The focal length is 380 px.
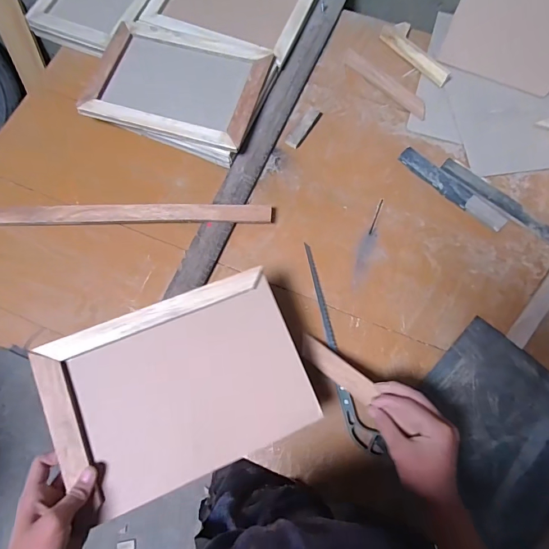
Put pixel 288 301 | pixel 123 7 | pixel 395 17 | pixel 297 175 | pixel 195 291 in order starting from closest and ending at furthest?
pixel 195 291
pixel 288 301
pixel 297 175
pixel 123 7
pixel 395 17

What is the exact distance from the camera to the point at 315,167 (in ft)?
2.139

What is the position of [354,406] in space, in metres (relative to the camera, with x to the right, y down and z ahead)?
(0.114, 0.188, 0.538)

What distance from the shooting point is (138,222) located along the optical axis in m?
0.631

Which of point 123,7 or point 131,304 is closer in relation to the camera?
point 131,304

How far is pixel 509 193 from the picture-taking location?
639mm

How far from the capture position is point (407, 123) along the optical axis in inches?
26.78

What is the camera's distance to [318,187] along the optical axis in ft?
2.111

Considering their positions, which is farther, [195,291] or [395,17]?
[395,17]

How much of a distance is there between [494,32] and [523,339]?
1.746 ft

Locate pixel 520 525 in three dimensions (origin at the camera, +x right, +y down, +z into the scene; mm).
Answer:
(314, 321, 481)

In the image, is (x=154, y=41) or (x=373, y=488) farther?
(x=154, y=41)

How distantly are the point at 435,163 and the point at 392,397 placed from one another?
16.08 inches

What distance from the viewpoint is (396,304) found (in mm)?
594

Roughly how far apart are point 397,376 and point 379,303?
0.113 metres

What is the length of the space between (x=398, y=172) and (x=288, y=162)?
7.47 inches

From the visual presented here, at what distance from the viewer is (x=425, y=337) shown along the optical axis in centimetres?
57.1

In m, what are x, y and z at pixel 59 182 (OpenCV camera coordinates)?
(-0.381, -0.163, 0.665)

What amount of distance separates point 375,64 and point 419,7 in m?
0.193

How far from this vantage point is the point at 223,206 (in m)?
0.617

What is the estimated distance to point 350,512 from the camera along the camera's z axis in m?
0.394

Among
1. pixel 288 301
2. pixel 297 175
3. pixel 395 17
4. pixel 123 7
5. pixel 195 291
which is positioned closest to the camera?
pixel 195 291

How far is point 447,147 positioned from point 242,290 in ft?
1.503
